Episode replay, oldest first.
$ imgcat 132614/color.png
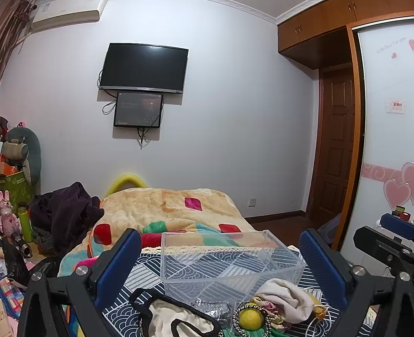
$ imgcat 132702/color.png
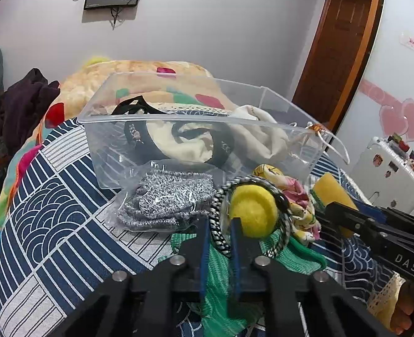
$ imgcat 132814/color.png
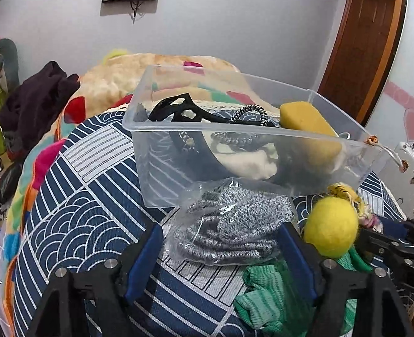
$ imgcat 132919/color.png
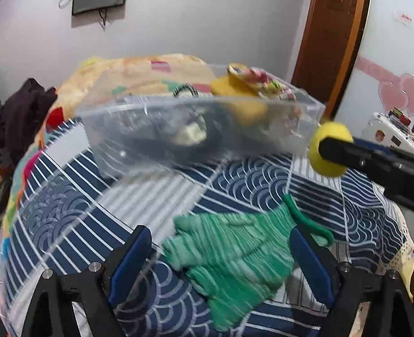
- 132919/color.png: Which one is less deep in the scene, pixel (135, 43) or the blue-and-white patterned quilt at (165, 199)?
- The blue-and-white patterned quilt at (165, 199) is closer.
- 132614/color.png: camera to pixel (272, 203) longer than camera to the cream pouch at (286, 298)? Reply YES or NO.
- YES.
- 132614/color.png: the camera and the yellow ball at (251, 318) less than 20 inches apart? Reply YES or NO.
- YES.
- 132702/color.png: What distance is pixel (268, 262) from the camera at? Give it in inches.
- That's 2.9 inches.
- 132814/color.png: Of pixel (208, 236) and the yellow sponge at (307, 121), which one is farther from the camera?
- The yellow sponge at (307, 121) is farther.
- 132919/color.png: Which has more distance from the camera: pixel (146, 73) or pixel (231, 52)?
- Pixel (231, 52) lies farther out.
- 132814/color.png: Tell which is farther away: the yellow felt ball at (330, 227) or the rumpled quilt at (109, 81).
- The rumpled quilt is the farther one.
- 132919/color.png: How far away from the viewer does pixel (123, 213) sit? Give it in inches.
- It's roughly 5.6 inches from the lens.
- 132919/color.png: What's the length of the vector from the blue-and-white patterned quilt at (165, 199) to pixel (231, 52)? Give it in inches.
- About 71.6 inches.
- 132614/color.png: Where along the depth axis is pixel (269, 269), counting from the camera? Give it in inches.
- Looks like 14.8 inches.
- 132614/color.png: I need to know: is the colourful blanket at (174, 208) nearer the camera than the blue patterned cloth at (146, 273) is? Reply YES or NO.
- NO.
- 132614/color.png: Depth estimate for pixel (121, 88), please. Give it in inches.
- Roughly 52.8 inches from the viewpoint.
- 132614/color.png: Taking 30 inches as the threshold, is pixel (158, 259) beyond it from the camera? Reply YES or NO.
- NO.
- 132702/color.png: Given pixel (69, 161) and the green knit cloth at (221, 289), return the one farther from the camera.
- Farther: pixel (69, 161)
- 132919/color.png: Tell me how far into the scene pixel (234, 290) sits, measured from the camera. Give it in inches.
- That's 3.7 inches.
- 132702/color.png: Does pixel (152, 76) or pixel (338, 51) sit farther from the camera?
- Pixel (338, 51) is the farther one.
